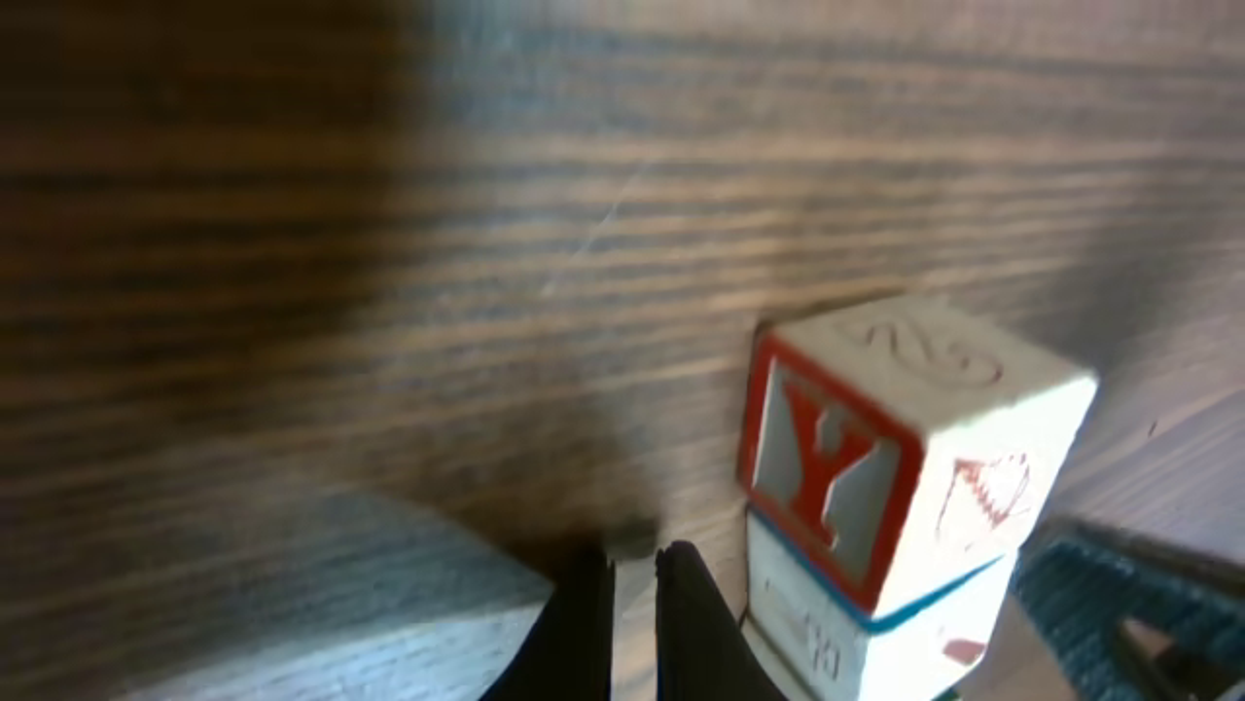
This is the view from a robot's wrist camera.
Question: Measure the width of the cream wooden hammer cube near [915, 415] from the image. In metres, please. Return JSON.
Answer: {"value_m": 0.042}

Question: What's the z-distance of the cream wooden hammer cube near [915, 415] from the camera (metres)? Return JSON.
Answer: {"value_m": 0.071}

